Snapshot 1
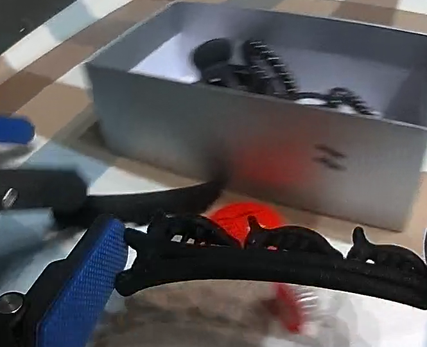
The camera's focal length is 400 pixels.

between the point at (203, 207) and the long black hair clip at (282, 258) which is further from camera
The point at (203, 207).
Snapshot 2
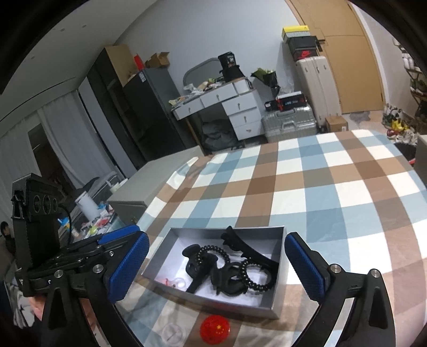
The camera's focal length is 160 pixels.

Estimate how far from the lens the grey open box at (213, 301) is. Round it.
13 cm.
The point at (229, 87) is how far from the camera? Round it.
142 cm.
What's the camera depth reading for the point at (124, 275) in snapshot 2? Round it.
7 cm.
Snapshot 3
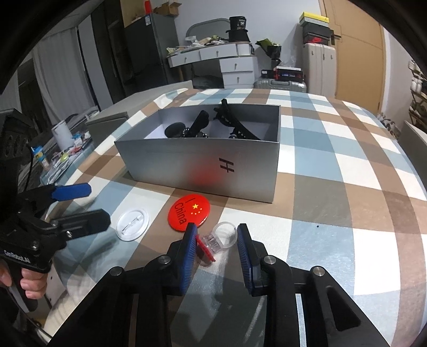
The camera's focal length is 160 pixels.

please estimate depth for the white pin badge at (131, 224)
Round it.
15 cm.
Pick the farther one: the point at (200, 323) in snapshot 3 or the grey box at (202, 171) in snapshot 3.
The grey box at (202, 171) in snapshot 3.
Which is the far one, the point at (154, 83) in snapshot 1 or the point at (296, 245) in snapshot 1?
The point at (154, 83) in snapshot 1.
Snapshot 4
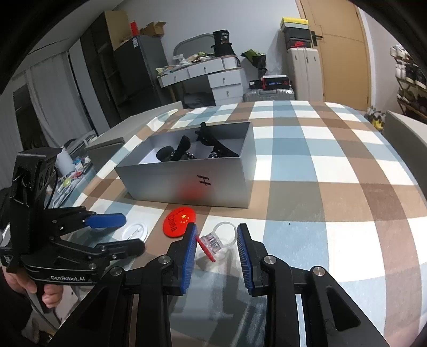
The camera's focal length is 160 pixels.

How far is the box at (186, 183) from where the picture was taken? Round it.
18 cm.
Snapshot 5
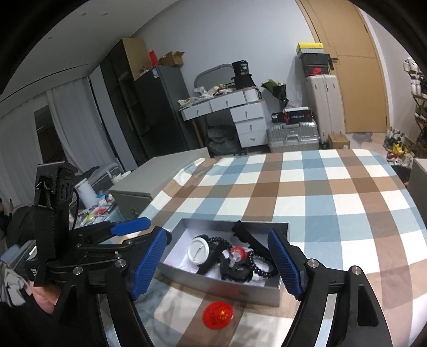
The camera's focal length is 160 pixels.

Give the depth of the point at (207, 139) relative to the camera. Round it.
210 cm.
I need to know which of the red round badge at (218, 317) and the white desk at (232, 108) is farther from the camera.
The white desk.
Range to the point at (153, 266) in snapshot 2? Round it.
21 cm.
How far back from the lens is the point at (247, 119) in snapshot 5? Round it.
162 cm.
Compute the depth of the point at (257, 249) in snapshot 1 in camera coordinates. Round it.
11 cm.
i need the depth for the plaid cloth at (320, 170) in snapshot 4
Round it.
20 cm.
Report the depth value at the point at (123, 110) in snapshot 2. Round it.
208 cm.
